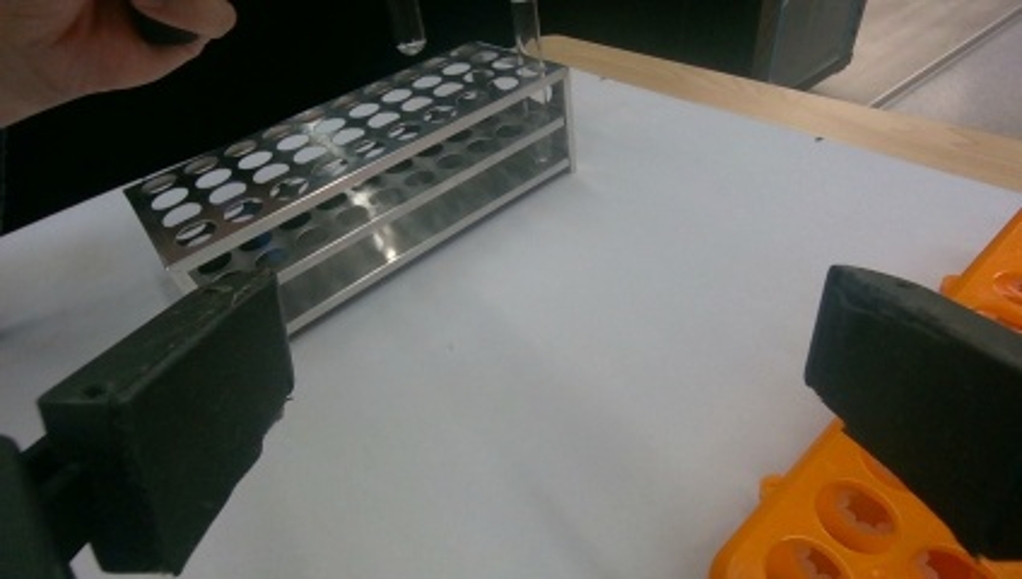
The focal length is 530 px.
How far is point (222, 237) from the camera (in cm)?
23.6
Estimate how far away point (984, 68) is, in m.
1.79
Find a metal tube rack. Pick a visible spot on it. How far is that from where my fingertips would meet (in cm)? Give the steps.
Where the fingertips would meet: at (551, 319), depth ≈ 11.2 cm
Metal tube rack: at (321, 201), depth ≈ 25.8 cm
Forward = object depth - fingertip depth = 25.8 - 11.2 = 14.6 cm
Right of the fingertips ≈ -10.2 cm
Down from the fingertips ≈ -5.0 cm
Total distance = √(forward² + right² + down²) = √(14.6² + (-10.2)² + (-5.0)²) = 18.5 cm
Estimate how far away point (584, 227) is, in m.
0.32
